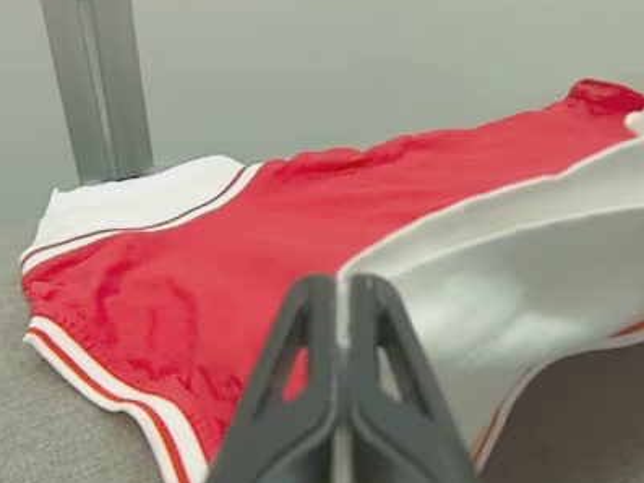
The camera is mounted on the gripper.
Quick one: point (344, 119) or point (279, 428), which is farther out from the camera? point (344, 119)
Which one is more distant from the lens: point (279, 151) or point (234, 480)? point (279, 151)
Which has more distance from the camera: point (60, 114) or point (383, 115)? point (383, 115)
